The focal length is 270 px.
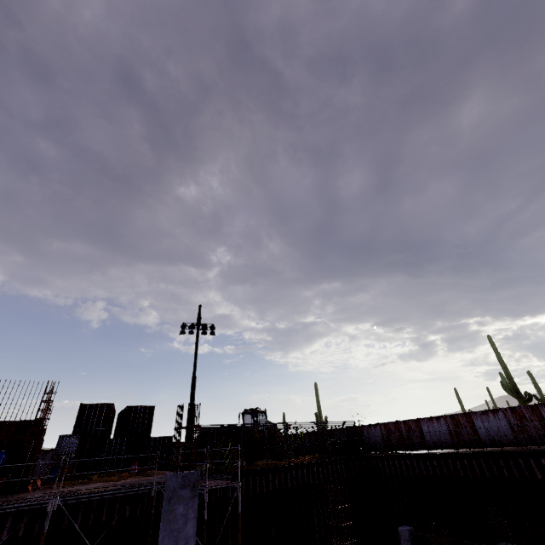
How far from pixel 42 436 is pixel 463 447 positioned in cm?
2783

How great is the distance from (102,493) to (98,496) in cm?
165

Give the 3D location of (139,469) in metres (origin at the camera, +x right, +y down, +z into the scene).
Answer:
(-10.37, 15.34, 21.20)

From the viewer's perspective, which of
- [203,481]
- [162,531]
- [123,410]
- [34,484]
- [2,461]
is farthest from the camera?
[123,410]

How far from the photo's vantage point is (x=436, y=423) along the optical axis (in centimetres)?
2148

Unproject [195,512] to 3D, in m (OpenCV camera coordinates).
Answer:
(-1.72, 5.34, 6.07)

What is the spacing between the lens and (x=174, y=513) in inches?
231

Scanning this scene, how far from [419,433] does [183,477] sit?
67.3 feet

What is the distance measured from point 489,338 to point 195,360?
101 ft

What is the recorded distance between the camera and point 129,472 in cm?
2073

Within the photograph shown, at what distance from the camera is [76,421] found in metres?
21.4

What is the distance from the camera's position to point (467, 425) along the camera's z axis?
19.9 m

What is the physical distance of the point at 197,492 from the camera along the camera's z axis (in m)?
6.26

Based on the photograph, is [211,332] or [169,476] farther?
[211,332]

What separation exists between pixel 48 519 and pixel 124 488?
284 cm

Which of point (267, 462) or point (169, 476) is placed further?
point (267, 462)

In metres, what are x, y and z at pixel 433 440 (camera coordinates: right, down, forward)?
(12.61, 13.14, 21.30)

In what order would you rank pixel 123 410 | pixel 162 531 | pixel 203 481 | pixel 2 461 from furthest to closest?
1. pixel 123 410
2. pixel 2 461
3. pixel 203 481
4. pixel 162 531

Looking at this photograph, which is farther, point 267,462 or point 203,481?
point 267,462

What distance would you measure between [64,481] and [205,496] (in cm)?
1123

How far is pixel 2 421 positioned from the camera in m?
15.7

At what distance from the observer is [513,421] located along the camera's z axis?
58.8 ft

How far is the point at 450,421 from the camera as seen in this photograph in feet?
68.0
